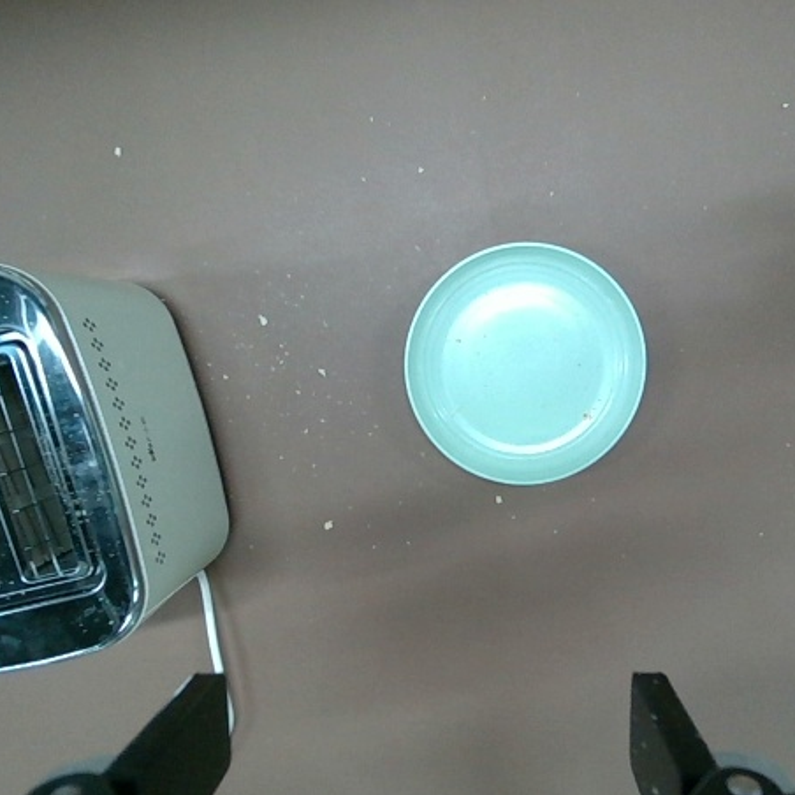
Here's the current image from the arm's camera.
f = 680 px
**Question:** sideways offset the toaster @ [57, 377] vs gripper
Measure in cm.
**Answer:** Left by 23.8 centimeters.

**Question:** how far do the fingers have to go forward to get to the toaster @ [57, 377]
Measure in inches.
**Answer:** Approx. 9.6 inches.

